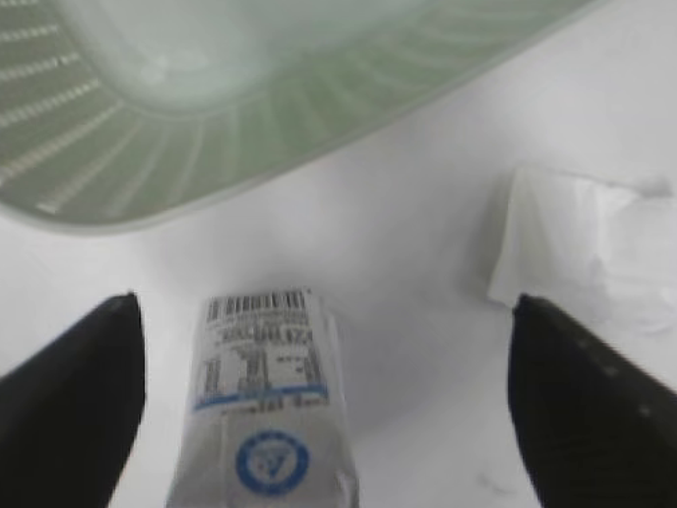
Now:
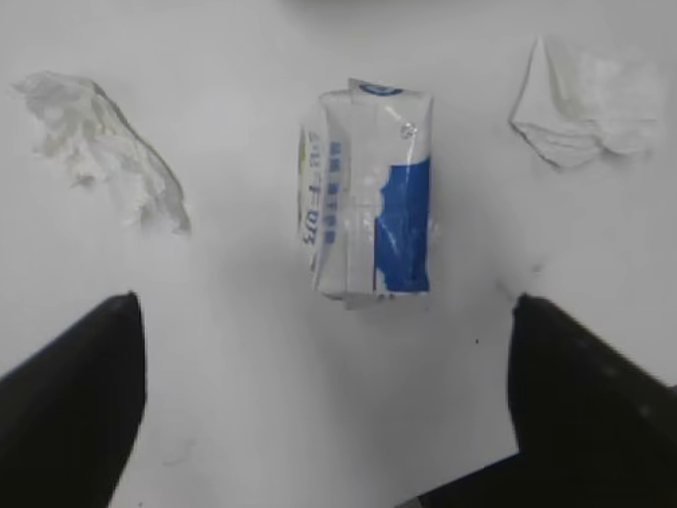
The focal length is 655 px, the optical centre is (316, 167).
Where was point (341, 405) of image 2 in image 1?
out of view
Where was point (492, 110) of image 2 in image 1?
[459, 264]
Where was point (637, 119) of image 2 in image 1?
[656, 280]
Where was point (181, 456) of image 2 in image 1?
out of view
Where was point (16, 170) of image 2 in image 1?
out of view
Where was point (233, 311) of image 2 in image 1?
out of view
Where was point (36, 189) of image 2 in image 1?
out of view
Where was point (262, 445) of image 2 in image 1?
out of view
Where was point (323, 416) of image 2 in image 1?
out of view
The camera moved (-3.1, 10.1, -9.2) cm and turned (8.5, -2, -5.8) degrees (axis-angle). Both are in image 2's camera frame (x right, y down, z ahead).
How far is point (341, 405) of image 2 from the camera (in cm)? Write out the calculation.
Same point in image 1: out of view, so can't triangulate
Depth ≈ 31.3 cm
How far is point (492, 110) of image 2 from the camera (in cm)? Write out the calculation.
Same point in image 1: (459, 264)
Lens distortion: small
Corrected for the turn = (459, 264) rotated by (-8.5, 2, 5.8) degrees = (473, 383)
Disparity in y = 383 - 110 = 273 px
Pixels from centre = 383 - 167 = 216 px
Depth = (focal length × move down - pixels from centre × move ahead) / disparity = (655 × 10.1 - 216 × (-9.2)) / 273 = (6615.5 - (-1987.2)) / 273 = 8602.7 / 273 = 31.5 cm
